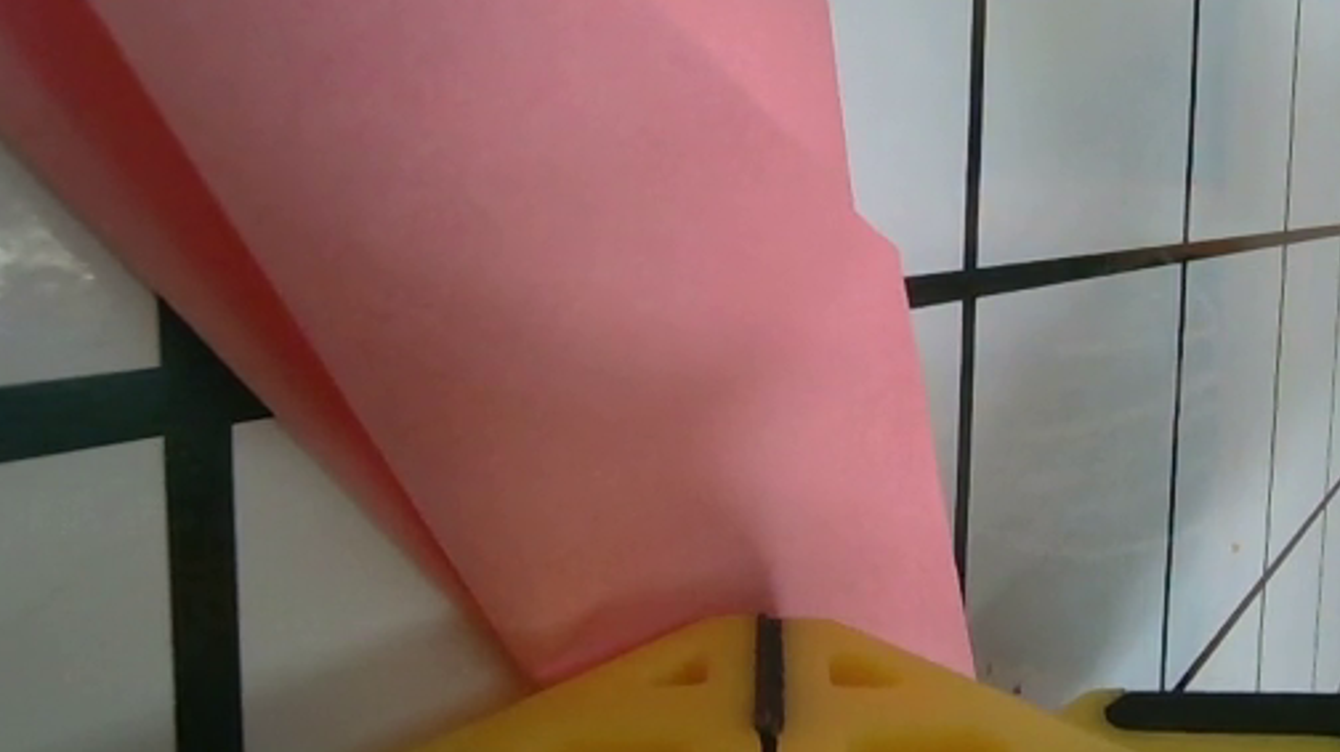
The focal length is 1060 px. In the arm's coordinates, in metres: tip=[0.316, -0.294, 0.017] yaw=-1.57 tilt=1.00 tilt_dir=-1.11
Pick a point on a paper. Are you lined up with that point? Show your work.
Paper: pixel (493, 123)
Spot straight below the gripper: (695, 644)
Offset right in the image ≈ -0.028 m
Offset up in the image ≈ 0.047 m
Image right, in the arm's axes = (cos(yaw), sin(yaw)) = (cos(-1.57), sin(-1.57)) = (0.001, -1.000)
Image up, in the arm's axes = (-sin(yaw), cos(yaw)) = (1.000, 0.001)
Move = offset right · image right + offset up · image up = -0.028 · (0.001, -1.000) + 0.047 · (1.000, 0.001) = (0.047, 0.028) m
Target = tip + move = (0.316, -0.294) + (0.047, 0.028) = (0.363, -0.266) m
Distance to move = √(0.047² + 0.028²) = 0.055 m
Lined up (within 0.02 m)? 0.055 ≥ 0.02, so no
